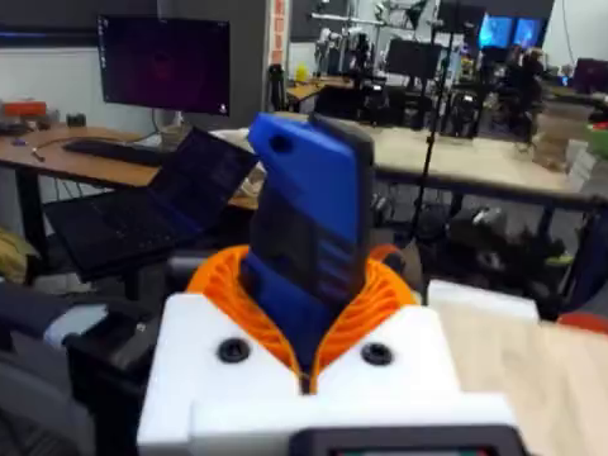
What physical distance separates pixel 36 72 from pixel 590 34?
5.381 meters

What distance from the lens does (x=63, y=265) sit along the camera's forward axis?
2.057m

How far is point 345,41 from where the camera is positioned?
13.199 ft

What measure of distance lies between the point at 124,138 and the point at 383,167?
3.558ft

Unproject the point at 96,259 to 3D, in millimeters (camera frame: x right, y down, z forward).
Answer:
(-365, 55, 810)

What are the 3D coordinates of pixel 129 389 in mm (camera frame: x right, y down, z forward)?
(-124, 115, 330)

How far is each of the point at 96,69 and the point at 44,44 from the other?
0.316m

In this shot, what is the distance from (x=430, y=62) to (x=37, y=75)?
3.213m

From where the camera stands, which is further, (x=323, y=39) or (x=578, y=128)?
(x=323, y=39)

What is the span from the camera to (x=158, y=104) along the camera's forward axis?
5.975 ft

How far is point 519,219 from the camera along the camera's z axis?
2.950 meters

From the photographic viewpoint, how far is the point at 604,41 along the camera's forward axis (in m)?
4.974

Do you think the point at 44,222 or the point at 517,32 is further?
the point at 517,32

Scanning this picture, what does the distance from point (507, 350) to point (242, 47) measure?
8.628 feet

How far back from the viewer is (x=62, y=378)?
0.364m

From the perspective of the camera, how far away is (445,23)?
4.821 m

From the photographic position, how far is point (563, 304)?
1.952 m

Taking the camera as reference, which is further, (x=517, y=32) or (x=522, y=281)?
(x=517, y=32)

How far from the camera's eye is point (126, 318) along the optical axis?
1.249ft

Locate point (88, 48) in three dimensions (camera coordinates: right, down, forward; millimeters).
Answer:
(-1051, -874, 2219)

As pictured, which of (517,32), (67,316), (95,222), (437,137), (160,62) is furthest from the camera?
(517,32)

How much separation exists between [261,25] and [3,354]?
9.199 feet

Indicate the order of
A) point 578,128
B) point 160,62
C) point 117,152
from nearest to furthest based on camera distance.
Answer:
point 117,152, point 160,62, point 578,128
